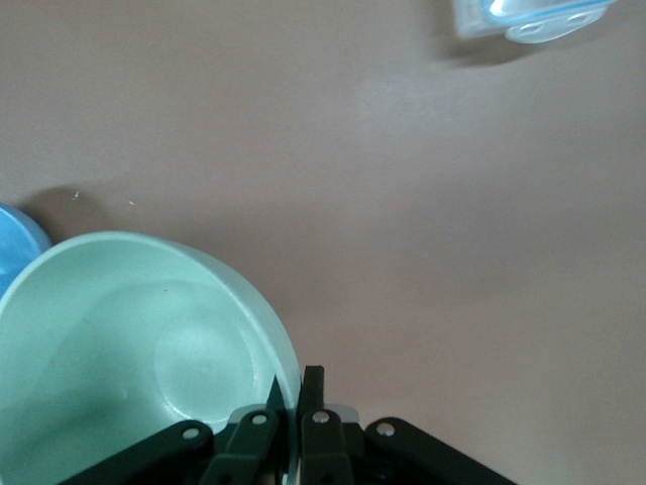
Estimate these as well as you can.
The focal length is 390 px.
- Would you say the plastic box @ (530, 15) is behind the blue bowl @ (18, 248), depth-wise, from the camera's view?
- no
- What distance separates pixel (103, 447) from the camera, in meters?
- roughly 0.174 m
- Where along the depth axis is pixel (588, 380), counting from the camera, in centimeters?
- roughly 46.2 cm
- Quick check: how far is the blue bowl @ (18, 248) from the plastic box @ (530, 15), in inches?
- roughly 20.1 in
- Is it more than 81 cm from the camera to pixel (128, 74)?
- no
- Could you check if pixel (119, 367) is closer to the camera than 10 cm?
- no
